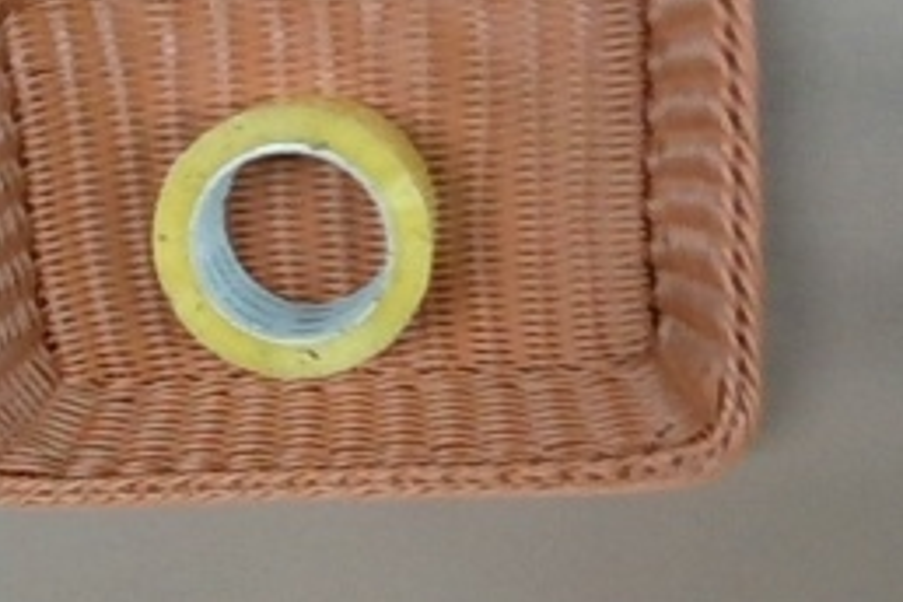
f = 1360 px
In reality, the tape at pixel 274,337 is 4.4 inches wide.
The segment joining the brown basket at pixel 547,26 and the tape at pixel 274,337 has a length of 6.8 inches.
